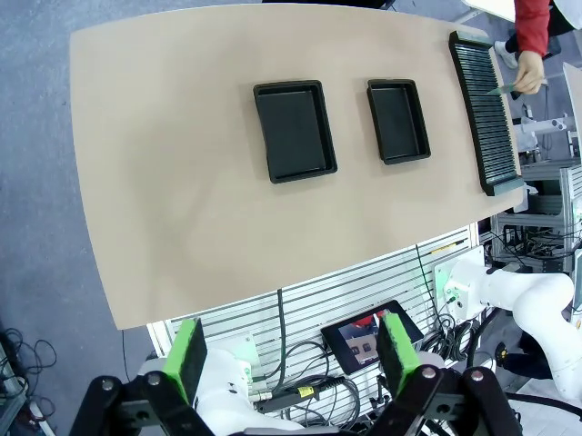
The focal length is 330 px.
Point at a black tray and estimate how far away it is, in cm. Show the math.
Pixel: (289, 106)
Opposite edges: (263, 135), (328, 123)
Size in the image = sqrt((328 - 263)**2 + (135 - 123)**2) = 66 px
Physical size ~ 13.0 cm
Depth = focal length * physical size / size in the image = 330 * 13.0 / 66 = 65.0 cm
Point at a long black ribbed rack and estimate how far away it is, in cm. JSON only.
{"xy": [469, 49], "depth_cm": 76.5}
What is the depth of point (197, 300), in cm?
58.7
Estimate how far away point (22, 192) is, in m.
1.122
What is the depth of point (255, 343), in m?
0.764
